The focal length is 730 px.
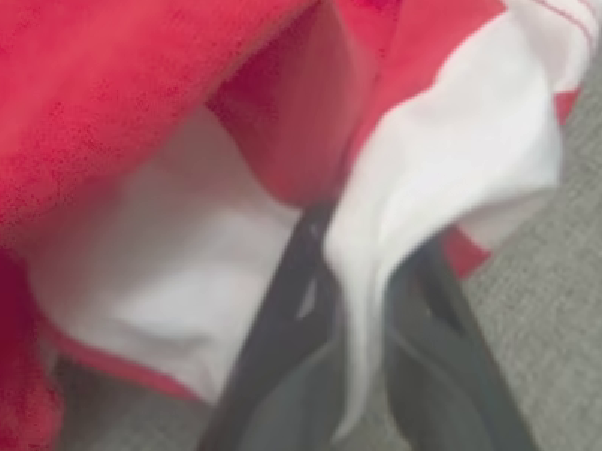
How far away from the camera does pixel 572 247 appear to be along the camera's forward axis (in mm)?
150

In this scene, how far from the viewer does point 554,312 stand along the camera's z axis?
0.468 ft

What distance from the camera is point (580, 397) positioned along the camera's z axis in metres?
0.134

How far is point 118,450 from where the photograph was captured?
0.387 ft

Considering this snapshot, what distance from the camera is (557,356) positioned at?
0.138 meters

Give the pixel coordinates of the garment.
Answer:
[451, 154]

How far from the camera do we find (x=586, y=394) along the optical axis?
0.135 meters

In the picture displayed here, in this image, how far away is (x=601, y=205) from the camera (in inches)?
6.12
